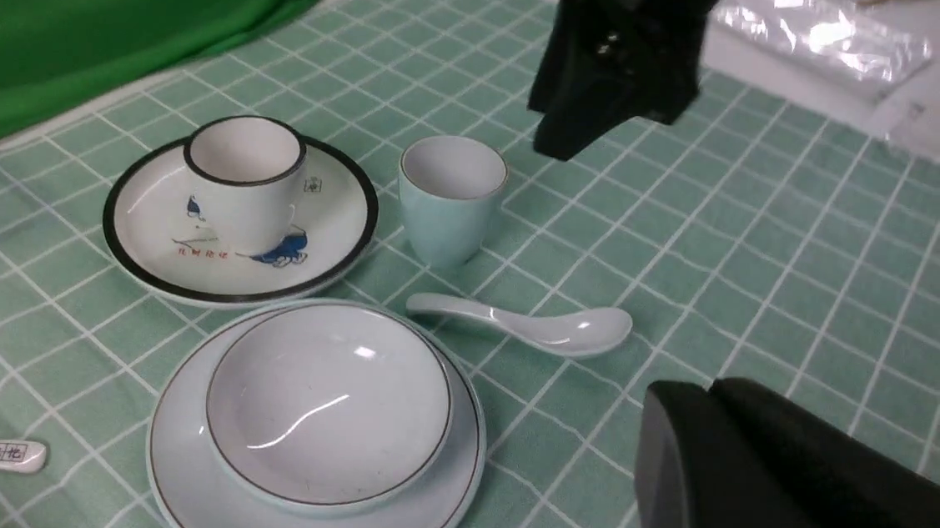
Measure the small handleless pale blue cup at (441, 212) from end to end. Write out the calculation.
True size ≈ 9.3 cm
Edges: (427, 263), (463, 136)
Apparent size = √((463 - 427)² + (263 - 136)²) = 132 px
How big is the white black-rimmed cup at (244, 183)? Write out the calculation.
True size ≈ 9.4 cm
Edges: (244, 116), (244, 254)
Apparent size = 254 - 116 = 138 px
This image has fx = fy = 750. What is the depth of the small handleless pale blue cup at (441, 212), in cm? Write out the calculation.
Depth = focal length × true size / apparent size = 750 × 9.3 / 132 = 52.8 cm
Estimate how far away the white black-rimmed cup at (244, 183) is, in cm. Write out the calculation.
Depth = focal length × true size / apparent size = 750 × 9.4 / 138 = 51.1 cm
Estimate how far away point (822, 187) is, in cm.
65.5
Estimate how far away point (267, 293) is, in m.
0.476
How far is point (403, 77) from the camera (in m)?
0.727
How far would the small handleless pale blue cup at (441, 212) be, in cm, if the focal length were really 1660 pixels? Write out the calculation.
Depth = focal length × true size / apparent size = 1660 × 9.3 / 132 = 117.0 cm
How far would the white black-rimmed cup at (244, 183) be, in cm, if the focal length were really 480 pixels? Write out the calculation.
Depth = focal length × true size / apparent size = 480 × 9.4 / 138 = 32.7 cm
